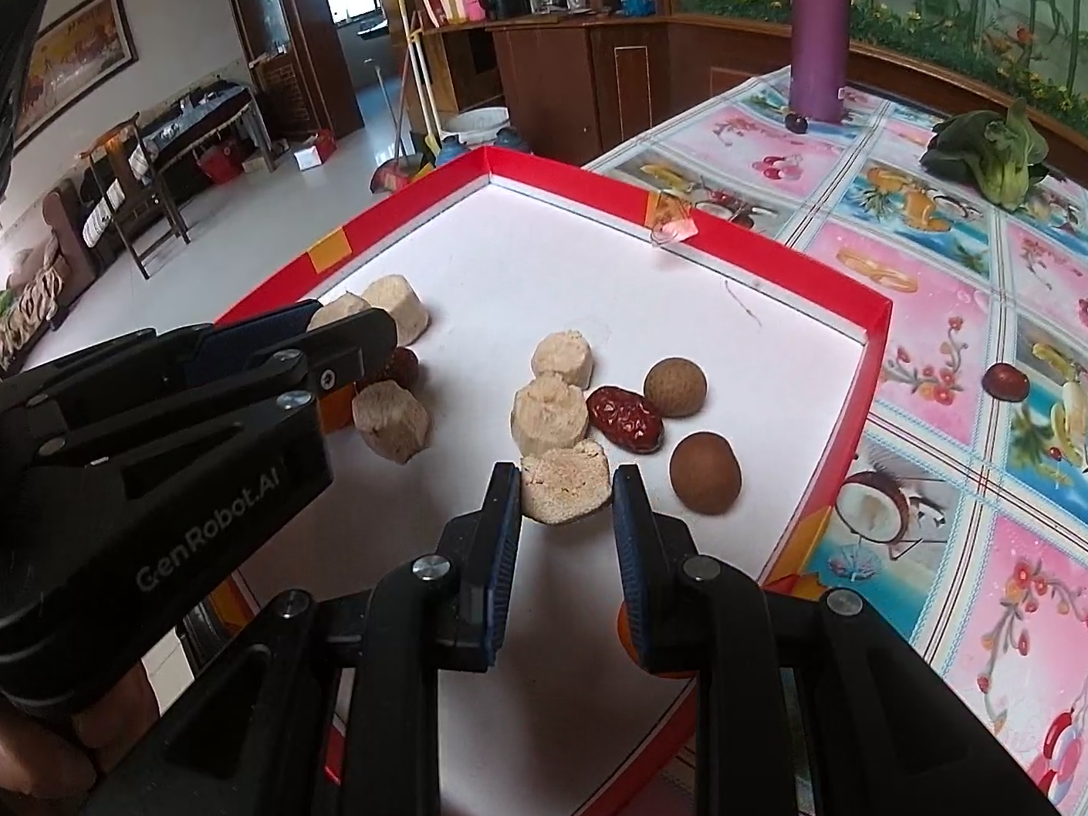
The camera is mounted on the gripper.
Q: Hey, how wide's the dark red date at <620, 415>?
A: 0.019 m
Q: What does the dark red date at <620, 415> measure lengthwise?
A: 0.029 m
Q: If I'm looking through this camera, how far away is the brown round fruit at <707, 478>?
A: 0.140 m
